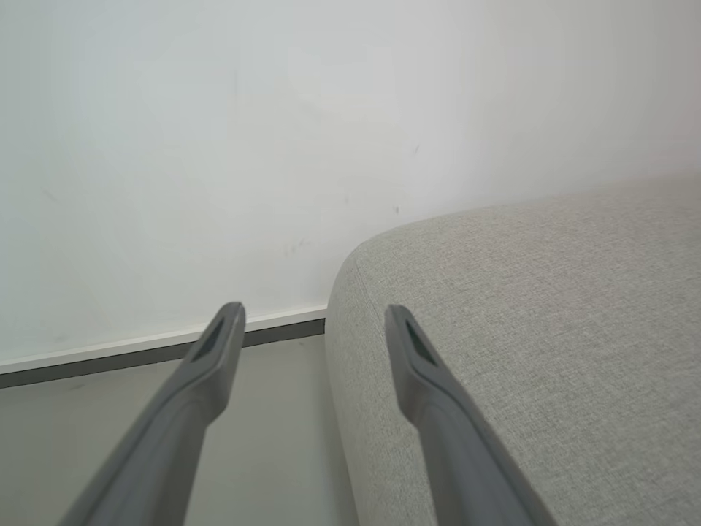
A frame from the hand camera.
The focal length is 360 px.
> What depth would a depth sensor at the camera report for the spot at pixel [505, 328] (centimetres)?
~23.8 centimetres
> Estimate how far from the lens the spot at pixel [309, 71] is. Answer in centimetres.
~51.1 centimetres
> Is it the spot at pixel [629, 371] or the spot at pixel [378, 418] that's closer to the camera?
The spot at pixel [629, 371]
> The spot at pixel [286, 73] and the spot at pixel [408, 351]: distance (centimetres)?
~51.6 centimetres
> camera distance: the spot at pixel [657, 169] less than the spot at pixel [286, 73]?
Nope
